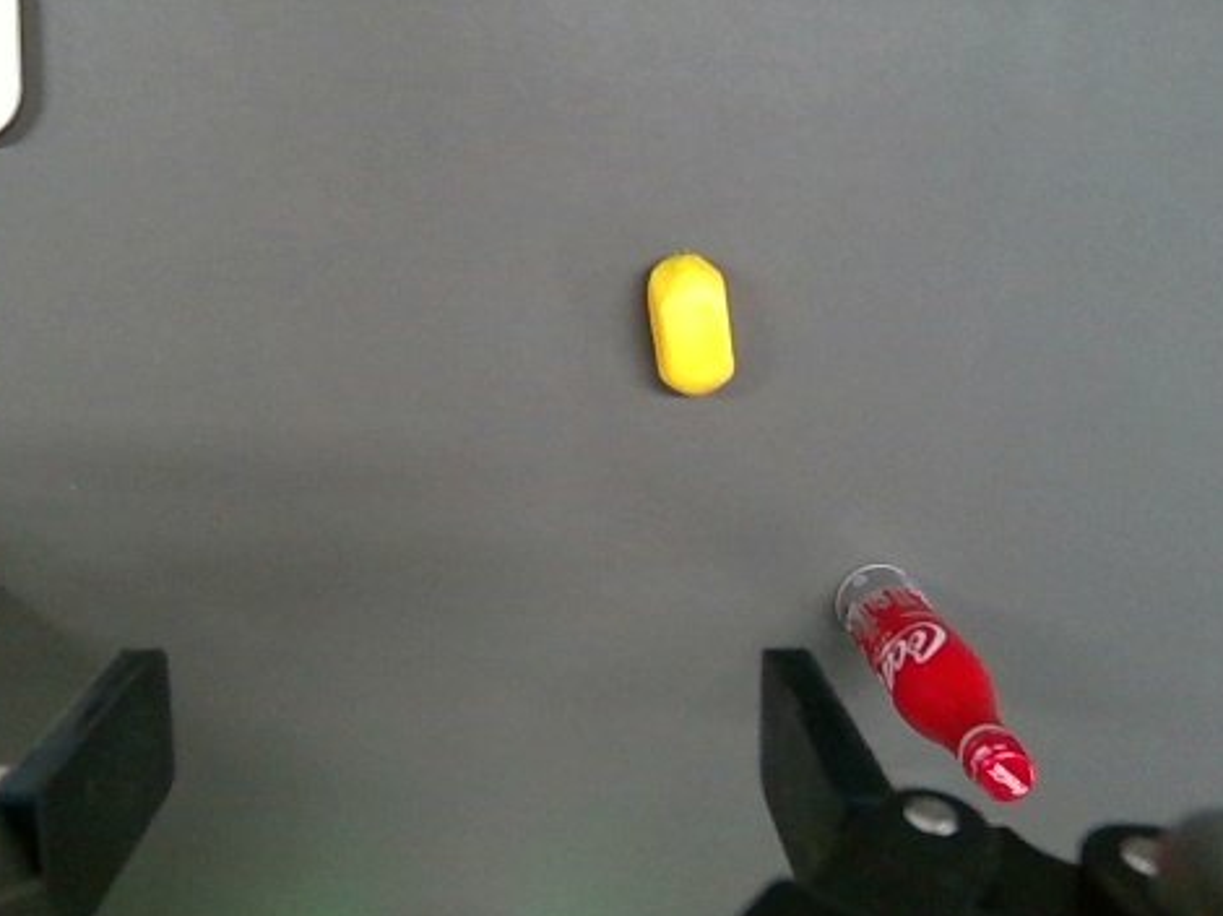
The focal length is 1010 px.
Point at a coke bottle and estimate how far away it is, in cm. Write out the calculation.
Position in the image: (935, 675)
Edges: (903, 716), (975, 652)
Apparent size = √((975 − 903)² + (716 − 652)²) = 96 px
True size ≈ 5.2 cm
Depth = focal length × true size / apparent size = 1010 × 5.2 / 96 = 54.7 cm
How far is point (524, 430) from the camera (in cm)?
62.1
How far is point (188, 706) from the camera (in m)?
0.653
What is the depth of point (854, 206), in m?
0.597
